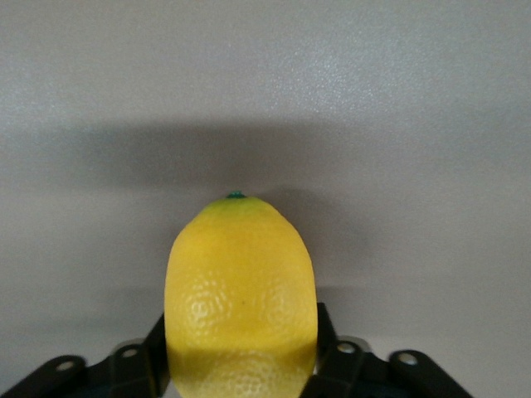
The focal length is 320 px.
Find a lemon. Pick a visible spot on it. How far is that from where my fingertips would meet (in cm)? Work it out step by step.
Where the fingertips would meet: at (246, 317), depth ≈ 16.4 cm
Lemon: at (241, 307), depth ≈ 10.4 cm
Forward = object depth - fingertip depth = 10.4 - 16.4 = -6.0 cm
Right of the fingertips ≈ 0.2 cm
Down from the fingertips ≈ -2.5 cm
Straight-line distance = sqrt(forward^2 + right^2 + down^2) = sqrt((-6.0)^2 + 0.2^2 + (-2.5)^2) = 6.5 cm
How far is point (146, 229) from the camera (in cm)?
15.6
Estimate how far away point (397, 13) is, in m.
0.129
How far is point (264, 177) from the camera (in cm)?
14.8
